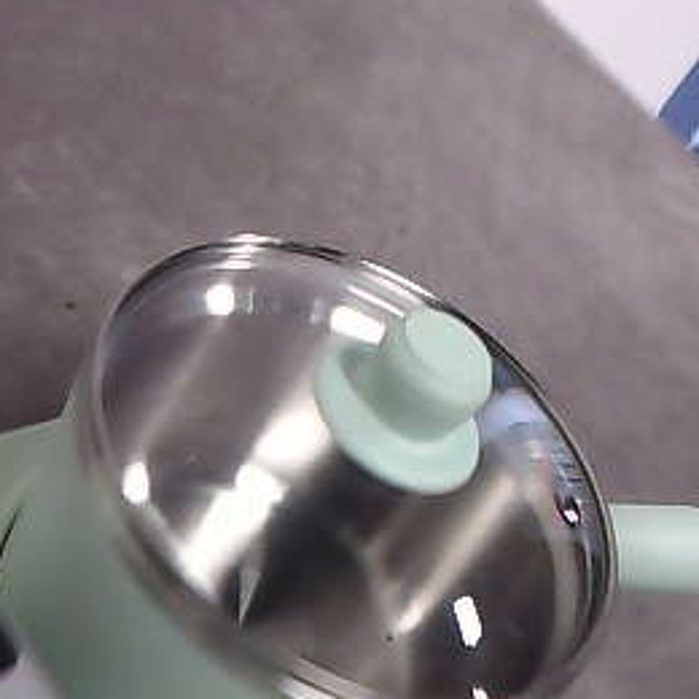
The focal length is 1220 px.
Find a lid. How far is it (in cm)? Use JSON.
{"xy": [348, 490], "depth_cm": 30.6}
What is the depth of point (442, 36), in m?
0.87
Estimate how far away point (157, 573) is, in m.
0.27
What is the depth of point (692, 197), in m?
0.90
